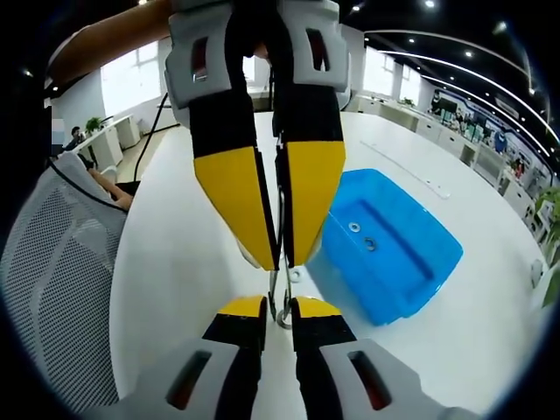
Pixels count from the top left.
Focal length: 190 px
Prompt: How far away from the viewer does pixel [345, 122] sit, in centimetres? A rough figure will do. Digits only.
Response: 65

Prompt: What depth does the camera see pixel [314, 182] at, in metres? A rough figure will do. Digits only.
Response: 0.06

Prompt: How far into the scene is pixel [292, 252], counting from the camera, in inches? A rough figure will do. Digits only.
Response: 3

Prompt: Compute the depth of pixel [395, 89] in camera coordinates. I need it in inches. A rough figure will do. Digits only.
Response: 144

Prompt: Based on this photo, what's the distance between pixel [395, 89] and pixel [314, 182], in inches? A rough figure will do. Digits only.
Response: 237

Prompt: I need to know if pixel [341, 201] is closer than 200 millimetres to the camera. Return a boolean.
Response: False

